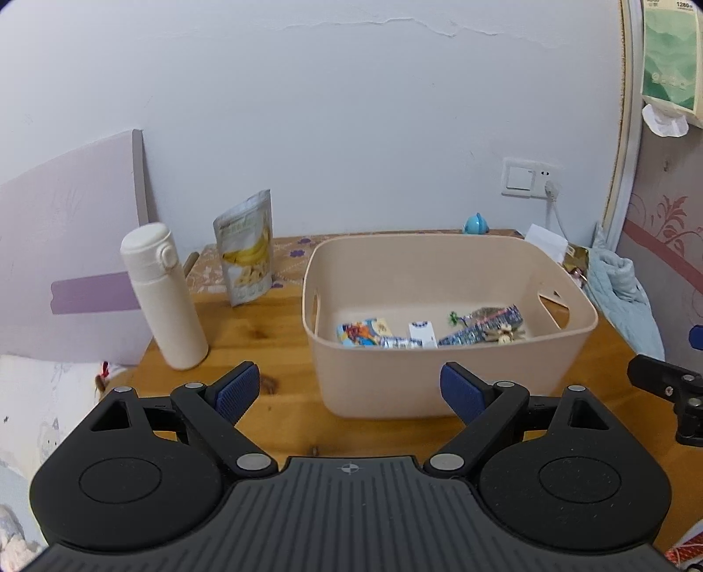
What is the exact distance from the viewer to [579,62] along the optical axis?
50.2cm

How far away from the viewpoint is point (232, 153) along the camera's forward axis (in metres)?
0.590

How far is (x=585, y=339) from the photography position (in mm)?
252

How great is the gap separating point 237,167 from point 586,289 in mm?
780

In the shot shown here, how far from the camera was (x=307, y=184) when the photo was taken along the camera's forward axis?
0.646 meters

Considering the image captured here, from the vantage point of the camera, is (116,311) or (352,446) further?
(116,311)

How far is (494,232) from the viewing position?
71.3 centimetres

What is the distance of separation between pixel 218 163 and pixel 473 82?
0.554 metres

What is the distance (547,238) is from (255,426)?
0.564 meters

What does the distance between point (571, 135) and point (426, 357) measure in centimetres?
74.6

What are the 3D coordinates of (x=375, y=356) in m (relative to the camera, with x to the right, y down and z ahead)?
(0.019, 0.052, 0.248)

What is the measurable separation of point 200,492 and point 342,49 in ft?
2.188

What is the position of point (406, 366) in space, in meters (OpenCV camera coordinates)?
(0.043, 0.062, 0.254)

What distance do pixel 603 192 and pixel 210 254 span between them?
103.7 cm

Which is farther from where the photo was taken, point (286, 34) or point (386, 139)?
point (386, 139)

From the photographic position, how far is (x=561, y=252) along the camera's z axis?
482 millimetres

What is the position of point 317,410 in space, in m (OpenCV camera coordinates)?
(-0.036, 0.131, 0.334)

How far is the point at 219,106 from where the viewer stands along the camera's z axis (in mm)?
534

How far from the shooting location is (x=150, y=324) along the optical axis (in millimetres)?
338

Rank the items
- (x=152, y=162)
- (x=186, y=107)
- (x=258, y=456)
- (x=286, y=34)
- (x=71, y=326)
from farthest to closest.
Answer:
(x=71, y=326) → (x=152, y=162) → (x=186, y=107) → (x=286, y=34) → (x=258, y=456)

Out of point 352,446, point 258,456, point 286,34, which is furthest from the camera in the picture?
point 286,34

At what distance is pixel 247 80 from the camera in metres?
0.514

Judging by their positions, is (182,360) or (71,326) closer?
(182,360)
